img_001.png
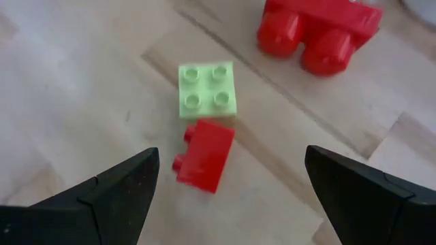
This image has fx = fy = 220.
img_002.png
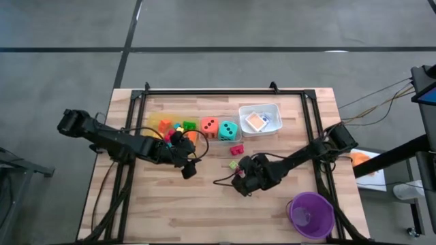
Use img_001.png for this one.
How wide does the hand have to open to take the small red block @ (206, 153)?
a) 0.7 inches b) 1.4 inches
a
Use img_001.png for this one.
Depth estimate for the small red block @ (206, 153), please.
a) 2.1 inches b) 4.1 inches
b
